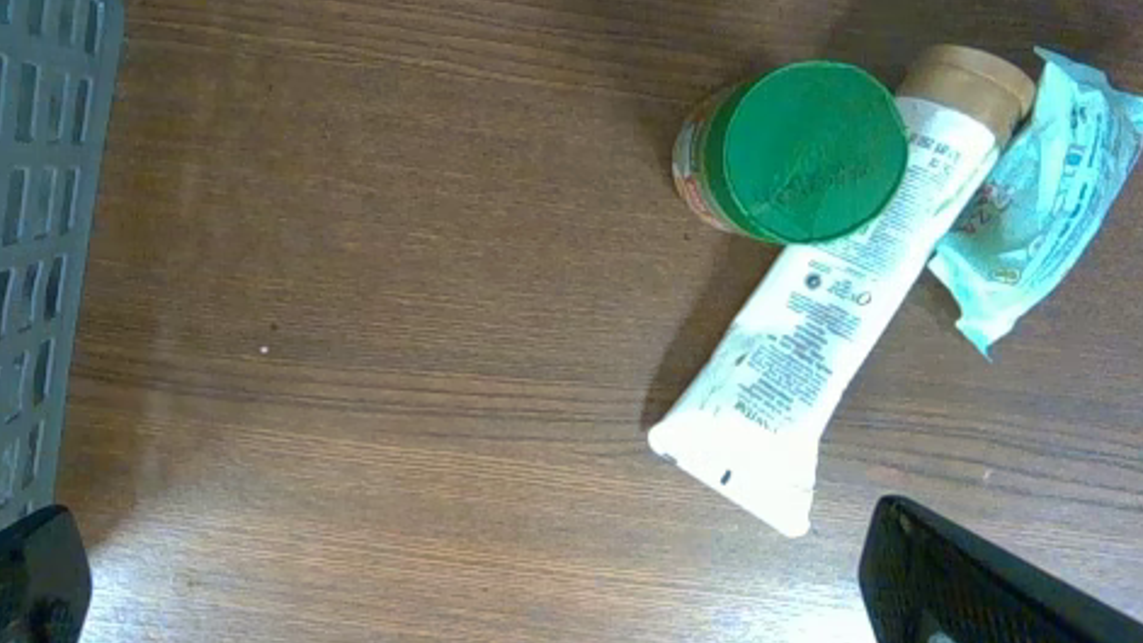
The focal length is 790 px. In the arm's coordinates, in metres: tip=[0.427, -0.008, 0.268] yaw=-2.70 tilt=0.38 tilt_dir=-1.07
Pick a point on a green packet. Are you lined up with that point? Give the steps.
Green packet: at (1015, 243)
Where the gripper would land: (494, 297)
Gap right in the image ≈ 0.213 m
Gap up in the image ≈ 0.030 m
Image right, in the arm's axes = (cos(yaw), sin(yaw)) = (cos(-2.70), sin(-2.70)) = (-0.904, -0.427)
Image up, in the arm's axes = (-sin(yaw), cos(yaw)) = (0.427, -0.904)
Move = gap right × image right + gap up × image up = 0.213 × (-0.904, -0.427) + 0.030 × (0.427, -0.904) = (-0.180, -0.118) m
New position = tip + move = (0.427, -0.008) + (-0.180, -0.118) = (0.247, -0.126) m
Length of the move = √((-0.180)² + (-0.118)²) = 0.215 m
Lined up (within 0.02 m)? 0.215 ≥ 0.02, so no
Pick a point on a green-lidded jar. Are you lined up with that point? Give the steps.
Green-lidded jar: at (794, 144)
Where the gripper would land: (494, 297)
Gap right in the image ≈ 0.106 m
Gap up in the image ≈ 0.065 m
Image right, in the arm's axes = (cos(yaw), sin(yaw)) = (cos(-2.70), sin(-2.70)) = (-0.904, -0.427)
Image up, in the arm's axes = (-sin(yaw), cos(yaw)) = (0.427, -0.904)
Move = gap right × image right + gap up × image up = 0.106 × (-0.904, -0.427) + 0.065 × (0.427, -0.904) = (-0.068, -0.104) m
New position = tip + move = (0.427, -0.008) + (-0.068, -0.104) = (0.359, -0.112) m
Length of the move = √((-0.068)² + (-0.104)²) = 0.124 m
Lined up (within 0.02 m)? 0.124 ≥ 0.02, so no
